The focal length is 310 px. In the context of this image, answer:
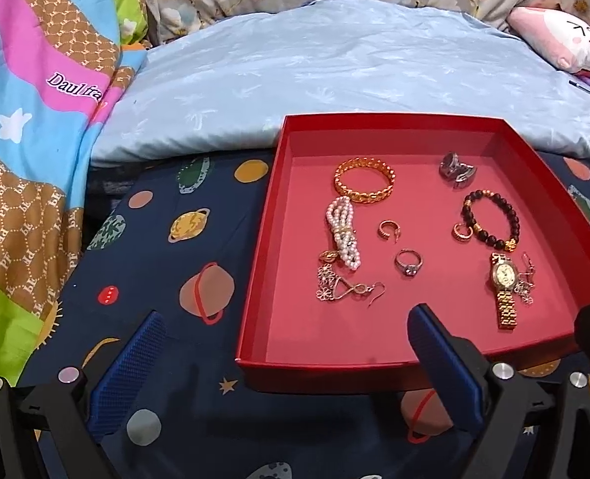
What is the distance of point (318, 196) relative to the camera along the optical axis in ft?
0.89

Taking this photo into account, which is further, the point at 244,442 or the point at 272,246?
the point at 272,246

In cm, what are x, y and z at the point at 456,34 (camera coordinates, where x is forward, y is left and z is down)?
(63.7, -46.3, -56.3)

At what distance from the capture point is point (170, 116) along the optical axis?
0.34 meters

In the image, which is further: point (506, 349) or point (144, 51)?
point (144, 51)

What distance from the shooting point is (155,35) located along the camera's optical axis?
76.6cm

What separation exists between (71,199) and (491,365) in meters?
0.39

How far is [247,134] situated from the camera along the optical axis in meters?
0.31

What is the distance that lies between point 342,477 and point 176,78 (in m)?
0.56

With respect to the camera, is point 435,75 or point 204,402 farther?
point 435,75

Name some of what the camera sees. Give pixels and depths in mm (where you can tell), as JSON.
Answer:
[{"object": "silver flower-and-hook earring", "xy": [346, 290], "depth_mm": 203}, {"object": "pearl bracelet", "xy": [344, 234]}, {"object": "stone ring", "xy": [409, 263]}, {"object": "small open gold ring", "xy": [388, 229]}, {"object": "gold watch", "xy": [504, 290], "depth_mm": 178}, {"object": "gold hoop", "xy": [464, 232]}]

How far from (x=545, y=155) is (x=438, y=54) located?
347 mm

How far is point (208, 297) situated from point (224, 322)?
2.5cm

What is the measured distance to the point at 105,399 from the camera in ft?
0.20

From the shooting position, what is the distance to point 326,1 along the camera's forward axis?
0.79m

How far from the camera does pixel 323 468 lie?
0.13 meters

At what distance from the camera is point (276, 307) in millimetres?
198

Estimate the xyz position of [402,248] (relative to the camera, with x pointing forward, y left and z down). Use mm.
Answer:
(223, -81, 7)
